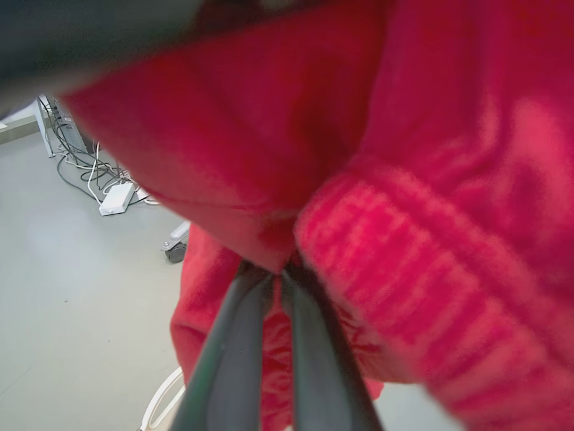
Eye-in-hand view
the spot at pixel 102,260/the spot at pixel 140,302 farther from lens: The spot at pixel 102,260
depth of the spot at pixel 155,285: 31.5 inches
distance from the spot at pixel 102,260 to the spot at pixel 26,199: 29.3 inches
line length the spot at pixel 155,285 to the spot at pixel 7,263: 22.3 inches
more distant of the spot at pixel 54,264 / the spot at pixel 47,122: The spot at pixel 47,122
